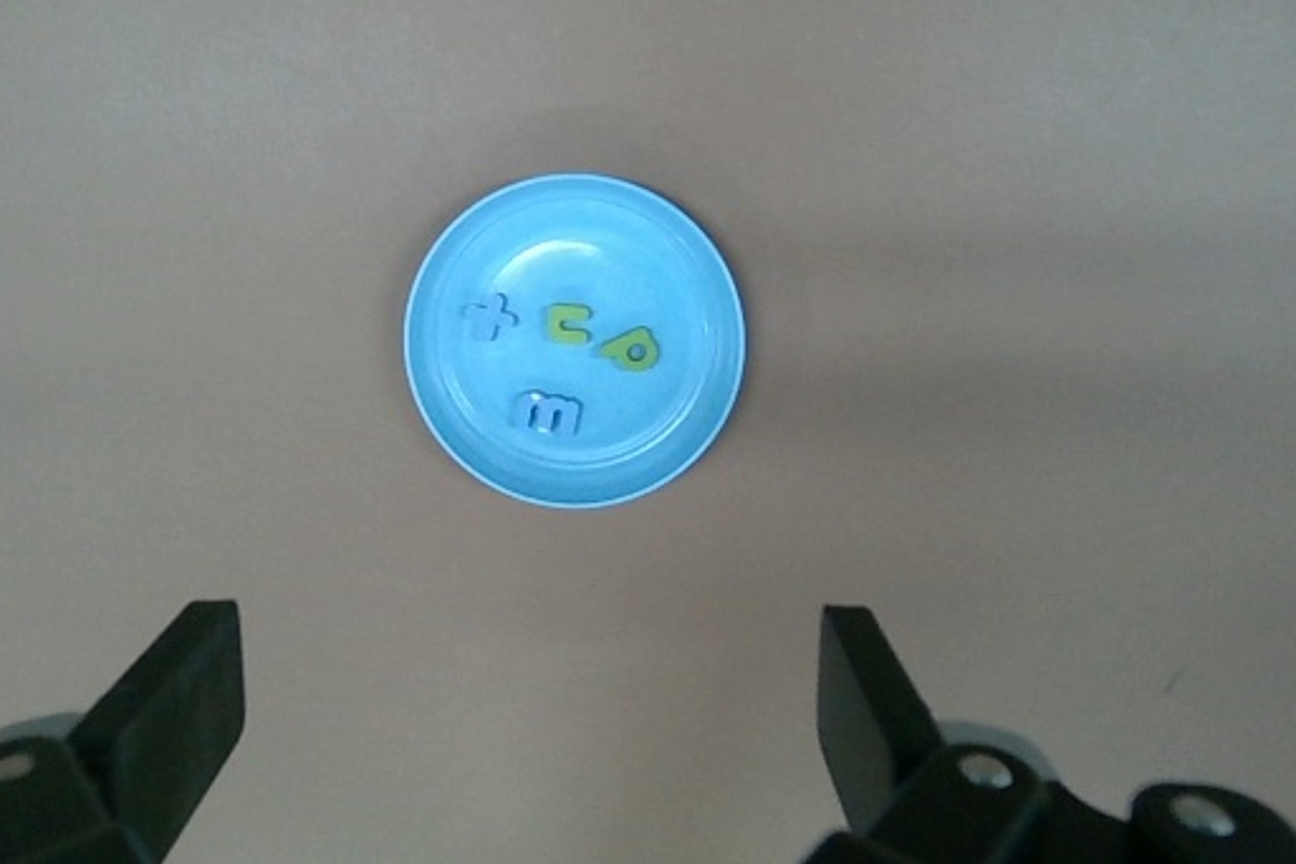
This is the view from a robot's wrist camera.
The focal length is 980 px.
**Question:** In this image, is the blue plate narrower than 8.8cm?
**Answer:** No.

